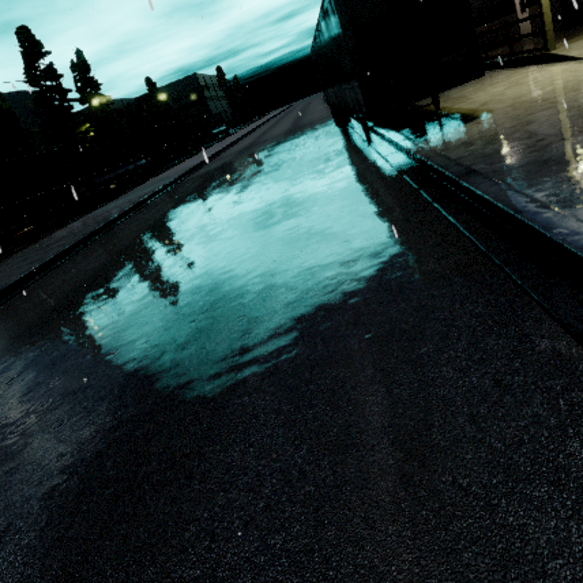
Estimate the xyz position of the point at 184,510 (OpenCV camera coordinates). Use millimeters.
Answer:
(-687, 1410, 2979)

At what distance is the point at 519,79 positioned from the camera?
39.6 feet

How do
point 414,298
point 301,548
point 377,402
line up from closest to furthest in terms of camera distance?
point 301,548, point 377,402, point 414,298

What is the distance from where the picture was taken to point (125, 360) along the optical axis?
5.53 metres

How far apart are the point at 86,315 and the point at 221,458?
5.73m

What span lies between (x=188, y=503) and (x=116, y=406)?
1916 millimetres

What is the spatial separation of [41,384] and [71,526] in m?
3.12

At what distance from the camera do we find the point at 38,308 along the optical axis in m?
9.95

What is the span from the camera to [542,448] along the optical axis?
2.32 metres

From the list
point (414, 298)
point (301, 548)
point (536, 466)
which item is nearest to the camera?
point (536, 466)

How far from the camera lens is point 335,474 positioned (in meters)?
2.73

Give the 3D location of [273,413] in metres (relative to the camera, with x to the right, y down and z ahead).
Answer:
(-0.13, 0.94, 3.49)

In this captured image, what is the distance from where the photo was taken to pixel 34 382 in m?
6.06

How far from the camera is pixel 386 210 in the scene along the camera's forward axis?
6.87 m

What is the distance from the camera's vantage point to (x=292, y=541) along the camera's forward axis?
8.08ft

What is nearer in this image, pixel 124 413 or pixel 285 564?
pixel 285 564

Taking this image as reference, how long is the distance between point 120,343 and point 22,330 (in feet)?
12.9

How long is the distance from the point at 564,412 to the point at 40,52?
61.2 m

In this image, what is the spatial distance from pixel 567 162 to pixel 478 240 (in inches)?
67.4

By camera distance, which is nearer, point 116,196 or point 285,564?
point 285,564

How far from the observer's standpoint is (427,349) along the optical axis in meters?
3.42

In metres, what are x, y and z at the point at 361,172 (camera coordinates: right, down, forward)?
(1.68, -2.85, 10.10)

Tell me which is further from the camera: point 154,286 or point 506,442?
point 154,286
